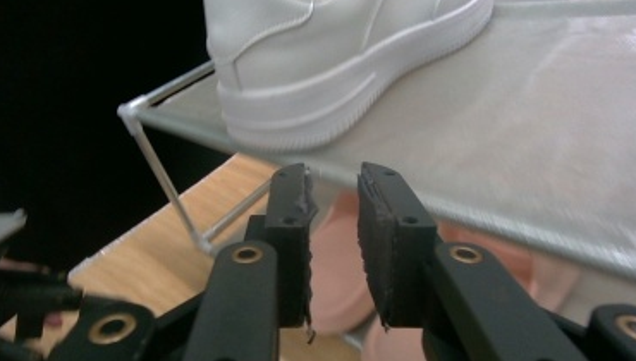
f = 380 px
* **measured depth of the spot at column 540, row 48:** 25 cm
* **measured depth of the spot at column 489, row 2:** 29 cm
* **camera depth of the spot at column 587, row 176:** 16 cm
* **the spot at column 497, row 275 range from camera:** 7 cm
* **estimated depth of the spot at column 621, row 2:** 28 cm
